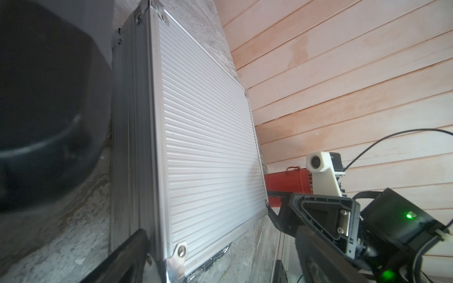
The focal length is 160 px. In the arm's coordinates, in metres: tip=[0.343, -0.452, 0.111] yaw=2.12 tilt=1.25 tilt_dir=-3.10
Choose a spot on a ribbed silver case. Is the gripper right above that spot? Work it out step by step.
Ribbed silver case: at (189, 190)
Spot straight below the gripper: (188, 235)
Offset right in the picture: about -0.004 m
Offset up in the picture: about 0.027 m
Picture right, in the arm's axes = (cos(yaw), sin(yaw)) = (cos(2.12), sin(2.12)) = (-0.522, 0.853)
Picture up, in the arm's axes = (-sin(yaw), cos(yaw)) = (-0.853, -0.522)
Move = offset right * picture right + offset up * picture up = -0.004 * (-0.522, 0.853) + 0.027 * (-0.853, -0.522) = (-0.021, -0.018) m
Target = tip + move = (0.343, -0.452) + (-0.021, -0.018) = (0.322, -0.470) m
Length of the move = sqrt((-0.021)^2 + (-0.018)^2) = 0.028 m
Lined up (within 0.02 m)? 0.028 >= 0.02, so no
